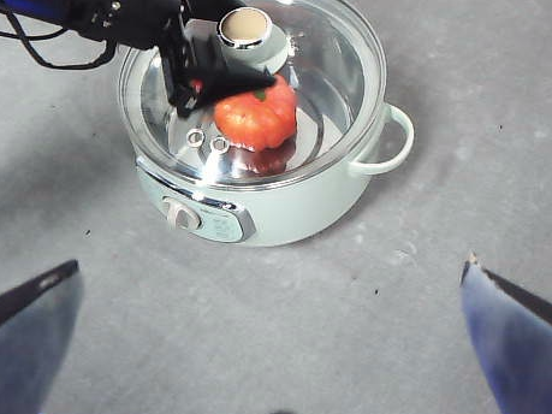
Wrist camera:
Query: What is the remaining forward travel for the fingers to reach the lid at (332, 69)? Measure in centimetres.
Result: The lid at (332, 69) is 43.2 centimetres ahead.
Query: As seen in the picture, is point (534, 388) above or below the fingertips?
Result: In the picture, point (534, 388) is below the fingertips.
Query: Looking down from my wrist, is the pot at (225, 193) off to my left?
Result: Yes
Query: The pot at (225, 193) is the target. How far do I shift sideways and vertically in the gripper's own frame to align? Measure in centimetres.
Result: It's 4.0 centimetres to the left and 10.9 centimetres down in the gripper's frame.
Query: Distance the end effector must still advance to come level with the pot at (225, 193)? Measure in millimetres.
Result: Close to 299 millimetres.
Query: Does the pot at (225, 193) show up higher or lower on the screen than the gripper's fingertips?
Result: The pot at (225, 193) is higher in the 2D image.
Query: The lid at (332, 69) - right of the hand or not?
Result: Yes
